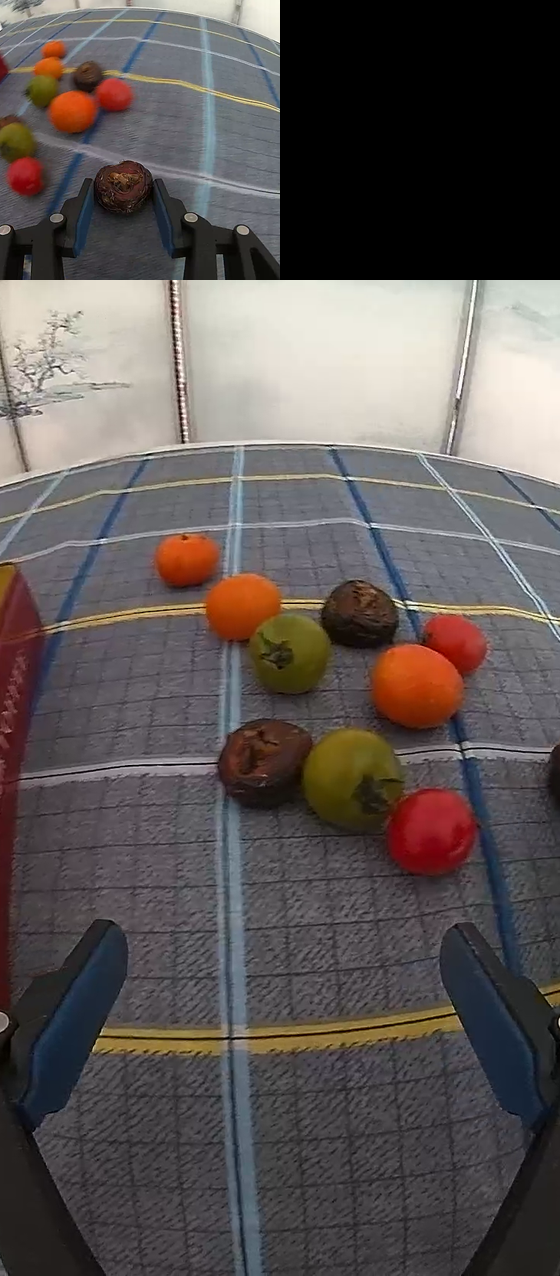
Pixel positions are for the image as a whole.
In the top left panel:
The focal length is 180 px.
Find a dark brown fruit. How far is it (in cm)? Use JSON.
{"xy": [123, 186], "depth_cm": 10.1}
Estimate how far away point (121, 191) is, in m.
0.10
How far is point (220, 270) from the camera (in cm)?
8.6
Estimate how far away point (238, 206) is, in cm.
10.9
